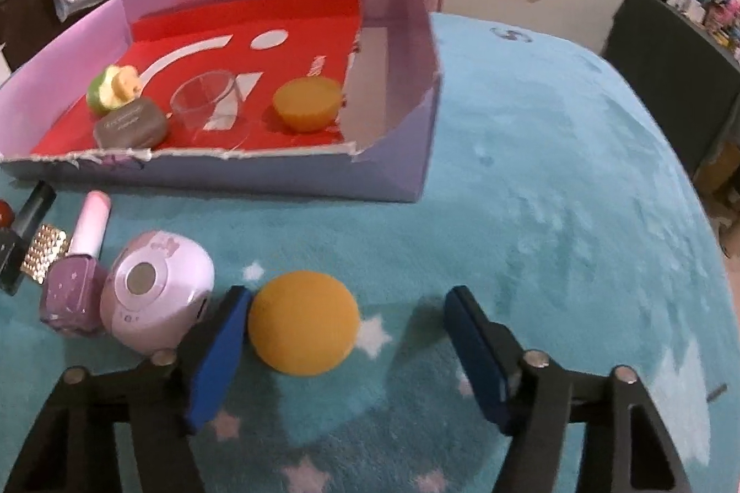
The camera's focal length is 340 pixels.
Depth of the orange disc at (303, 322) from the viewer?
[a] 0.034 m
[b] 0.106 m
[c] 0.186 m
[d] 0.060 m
b
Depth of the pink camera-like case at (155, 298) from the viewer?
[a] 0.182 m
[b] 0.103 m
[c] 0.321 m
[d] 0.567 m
b
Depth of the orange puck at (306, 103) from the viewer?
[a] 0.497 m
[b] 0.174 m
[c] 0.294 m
b
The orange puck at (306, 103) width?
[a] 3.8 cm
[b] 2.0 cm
a
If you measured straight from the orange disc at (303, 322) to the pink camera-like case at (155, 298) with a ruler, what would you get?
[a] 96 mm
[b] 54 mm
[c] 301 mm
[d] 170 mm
b
